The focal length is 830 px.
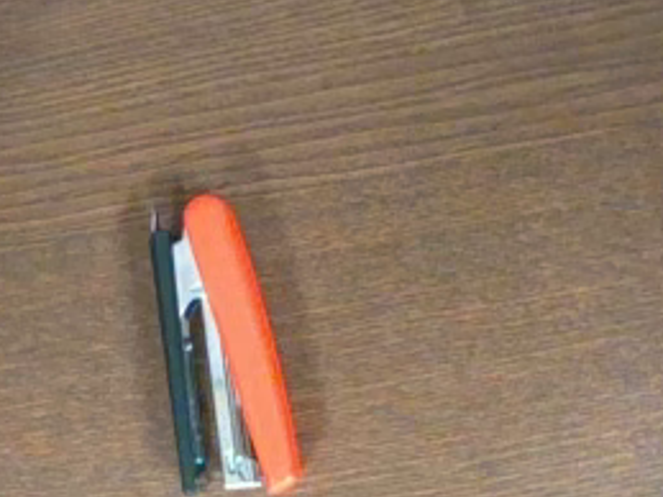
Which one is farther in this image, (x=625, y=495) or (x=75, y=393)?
(x=75, y=393)

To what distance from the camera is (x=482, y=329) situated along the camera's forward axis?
0.972ft

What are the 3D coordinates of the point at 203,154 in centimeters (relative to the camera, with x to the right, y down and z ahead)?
(-4.9, -3.5, 31.4)

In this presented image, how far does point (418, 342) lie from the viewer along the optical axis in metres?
0.297

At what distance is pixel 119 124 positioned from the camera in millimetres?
319

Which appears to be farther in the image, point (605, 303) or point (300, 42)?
point (300, 42)

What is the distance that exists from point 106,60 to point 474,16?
0.142 meters

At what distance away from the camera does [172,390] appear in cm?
28.9

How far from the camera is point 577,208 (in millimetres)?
300

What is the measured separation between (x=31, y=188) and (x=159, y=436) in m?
0.109

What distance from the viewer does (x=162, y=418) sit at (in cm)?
30.1

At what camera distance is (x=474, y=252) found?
0.300 meters

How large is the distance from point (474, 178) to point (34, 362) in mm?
178

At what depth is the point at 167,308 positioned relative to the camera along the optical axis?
292 mm

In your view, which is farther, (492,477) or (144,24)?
(144,24)

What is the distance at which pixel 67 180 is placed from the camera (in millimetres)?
318

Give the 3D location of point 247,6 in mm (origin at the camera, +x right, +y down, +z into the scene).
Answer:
(-33, -93, 322)

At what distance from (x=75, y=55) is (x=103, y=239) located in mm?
76

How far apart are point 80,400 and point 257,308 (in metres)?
0.080

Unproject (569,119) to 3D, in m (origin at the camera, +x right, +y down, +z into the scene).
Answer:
(0.083, -0.046, 0.305)

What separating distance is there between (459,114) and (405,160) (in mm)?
26
